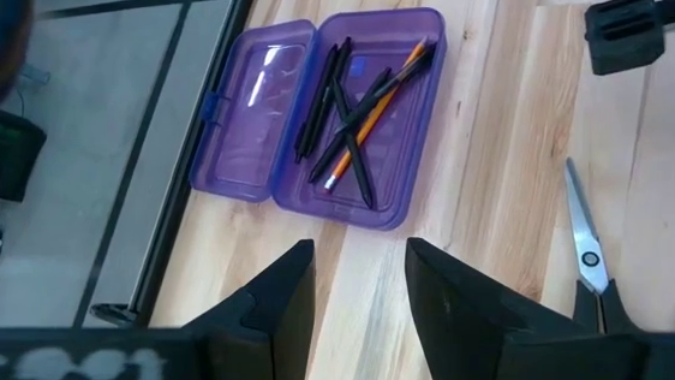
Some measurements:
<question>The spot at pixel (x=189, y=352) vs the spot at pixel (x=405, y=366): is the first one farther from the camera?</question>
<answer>No</answer>
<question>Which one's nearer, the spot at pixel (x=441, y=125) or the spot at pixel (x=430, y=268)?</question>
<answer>spot at pixel (x=430, y=268)</answer>
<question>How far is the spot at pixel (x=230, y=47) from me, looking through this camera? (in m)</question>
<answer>0.515</answer>
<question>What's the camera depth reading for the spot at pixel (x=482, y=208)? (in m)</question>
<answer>0.336</answer>
